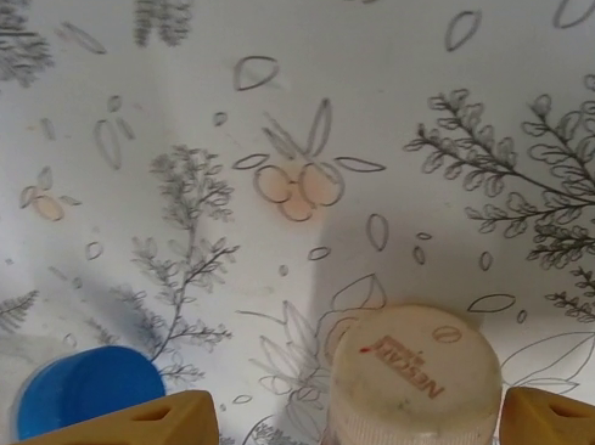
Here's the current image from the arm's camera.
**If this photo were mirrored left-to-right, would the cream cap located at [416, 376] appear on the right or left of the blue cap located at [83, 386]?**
Left.

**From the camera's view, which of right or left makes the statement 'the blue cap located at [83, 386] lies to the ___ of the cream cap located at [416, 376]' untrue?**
Right.

